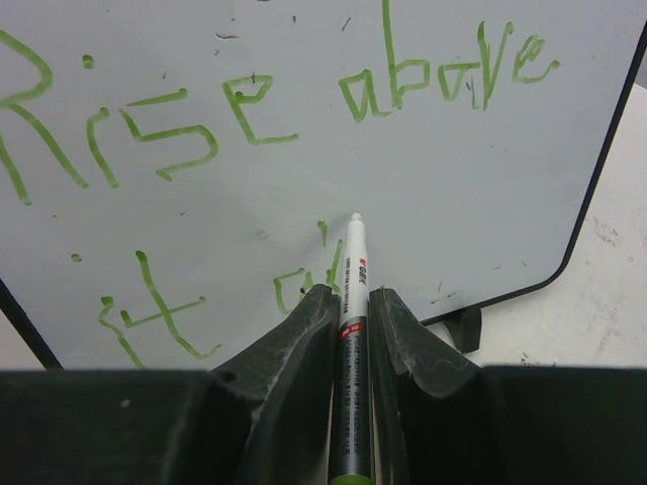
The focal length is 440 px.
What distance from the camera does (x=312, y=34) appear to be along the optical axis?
0.143 meters

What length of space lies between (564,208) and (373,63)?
15.8 cm

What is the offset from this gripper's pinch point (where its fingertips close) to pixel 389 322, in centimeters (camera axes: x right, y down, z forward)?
(0.6, 0.1, -4.6)

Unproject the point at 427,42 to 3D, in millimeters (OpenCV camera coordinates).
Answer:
(38, -72, 156)

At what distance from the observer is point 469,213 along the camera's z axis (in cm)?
22.2

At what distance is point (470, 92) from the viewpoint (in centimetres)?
17.5

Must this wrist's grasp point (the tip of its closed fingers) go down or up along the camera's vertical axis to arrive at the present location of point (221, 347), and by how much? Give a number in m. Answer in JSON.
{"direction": "down", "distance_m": 0.036}

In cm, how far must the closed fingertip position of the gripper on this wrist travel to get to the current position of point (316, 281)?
7.2

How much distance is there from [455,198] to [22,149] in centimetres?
17.3

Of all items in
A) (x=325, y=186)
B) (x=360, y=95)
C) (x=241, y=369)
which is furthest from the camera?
(x=325, y=186)

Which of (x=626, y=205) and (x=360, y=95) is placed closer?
(x=360, y=95)

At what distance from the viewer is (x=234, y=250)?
0.192 metres

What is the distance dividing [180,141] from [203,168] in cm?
1.3

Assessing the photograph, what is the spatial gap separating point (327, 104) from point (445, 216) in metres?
0.091

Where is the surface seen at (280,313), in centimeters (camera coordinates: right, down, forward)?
(-2.1, 3.6, 22.7)

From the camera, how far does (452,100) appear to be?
0.573ft

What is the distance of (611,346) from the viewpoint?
28.7 centimetres

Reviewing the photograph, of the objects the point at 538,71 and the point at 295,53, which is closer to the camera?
the point at 295,53

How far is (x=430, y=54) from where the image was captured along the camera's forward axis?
15.9cm

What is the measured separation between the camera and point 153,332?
212mm

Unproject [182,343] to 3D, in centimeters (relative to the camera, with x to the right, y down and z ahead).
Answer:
(-6.8, 4.9, 22.1)

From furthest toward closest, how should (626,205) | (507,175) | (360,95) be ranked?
(626,205) > (507,175) > (360,95)

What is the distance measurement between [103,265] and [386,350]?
0.447 ft

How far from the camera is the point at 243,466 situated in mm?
44

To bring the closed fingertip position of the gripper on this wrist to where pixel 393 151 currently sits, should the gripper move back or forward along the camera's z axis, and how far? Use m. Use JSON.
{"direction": "forward", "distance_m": 0.034}

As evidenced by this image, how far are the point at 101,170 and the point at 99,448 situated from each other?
14.3 cm
